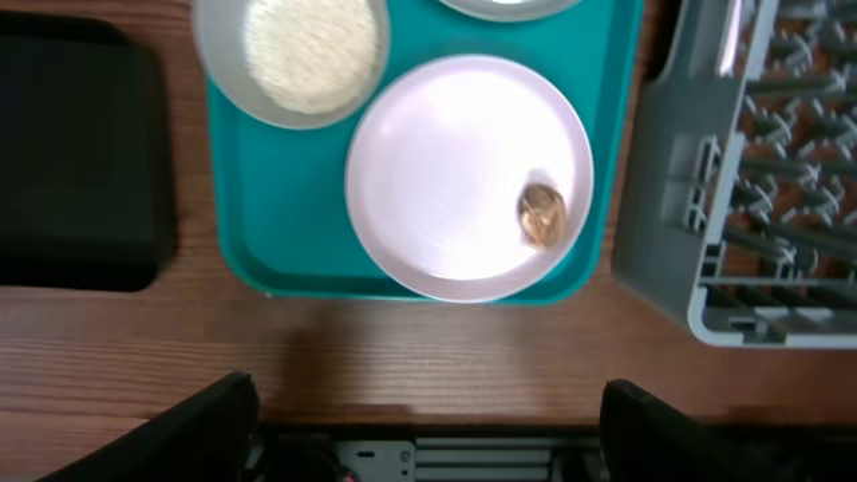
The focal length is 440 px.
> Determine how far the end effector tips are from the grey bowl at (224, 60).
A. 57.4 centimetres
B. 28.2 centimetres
B
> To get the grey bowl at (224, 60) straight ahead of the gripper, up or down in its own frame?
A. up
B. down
A
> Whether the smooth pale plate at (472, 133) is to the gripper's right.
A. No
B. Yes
B
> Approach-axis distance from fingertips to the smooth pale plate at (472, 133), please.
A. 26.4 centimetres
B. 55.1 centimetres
A
